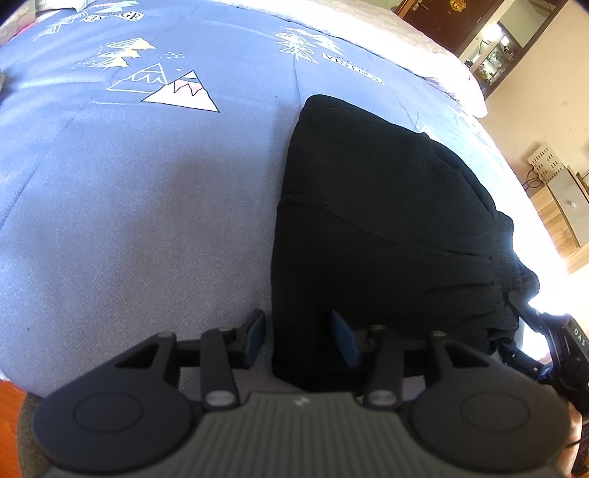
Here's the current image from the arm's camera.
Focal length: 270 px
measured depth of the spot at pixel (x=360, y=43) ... 0.64 m.
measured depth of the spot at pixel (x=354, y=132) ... 0.21 m.
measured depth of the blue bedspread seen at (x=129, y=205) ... 0.16 m.
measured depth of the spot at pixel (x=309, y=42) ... 0.49 m.
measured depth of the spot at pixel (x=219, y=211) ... 0.19 m.
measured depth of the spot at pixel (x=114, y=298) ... 0.13 m.
